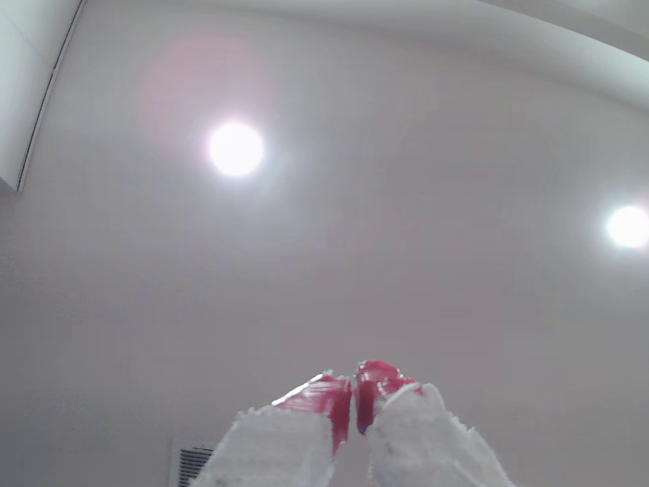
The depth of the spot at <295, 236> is 1.053 m.
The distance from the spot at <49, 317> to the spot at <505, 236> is 0.838 m.
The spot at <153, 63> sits 1.070 m from the camera.
